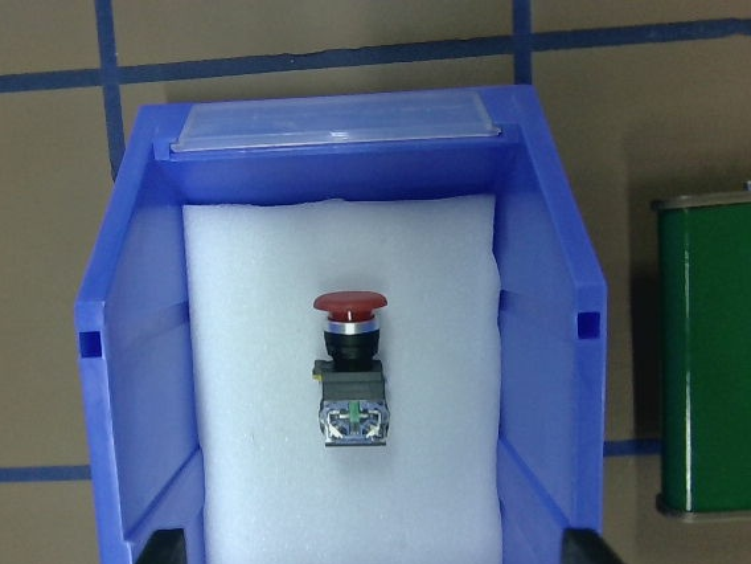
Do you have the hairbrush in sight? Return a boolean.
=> false
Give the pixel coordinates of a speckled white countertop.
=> not found
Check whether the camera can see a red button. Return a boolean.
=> true
